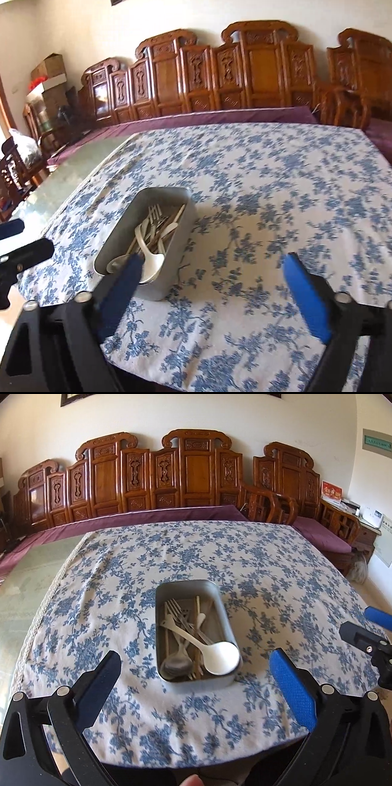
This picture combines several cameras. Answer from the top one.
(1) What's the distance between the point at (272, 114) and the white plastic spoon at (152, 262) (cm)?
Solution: About 108.2 cm.
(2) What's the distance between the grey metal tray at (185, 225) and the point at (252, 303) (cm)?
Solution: About 16.7 cm.
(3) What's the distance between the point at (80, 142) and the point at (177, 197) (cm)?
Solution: About 155.5 cm.
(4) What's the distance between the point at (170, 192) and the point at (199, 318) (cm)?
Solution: About 24.7 cm.
